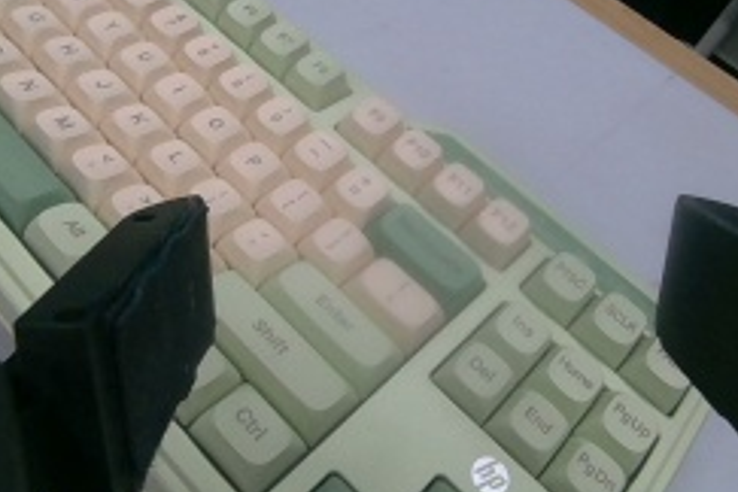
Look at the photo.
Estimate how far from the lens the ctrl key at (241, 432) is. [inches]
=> 5.9 inches
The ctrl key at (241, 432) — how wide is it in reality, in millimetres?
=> 22 millimetres
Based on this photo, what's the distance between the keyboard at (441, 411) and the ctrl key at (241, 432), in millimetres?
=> 54 millimetres
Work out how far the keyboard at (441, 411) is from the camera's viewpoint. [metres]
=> 0.175 metres
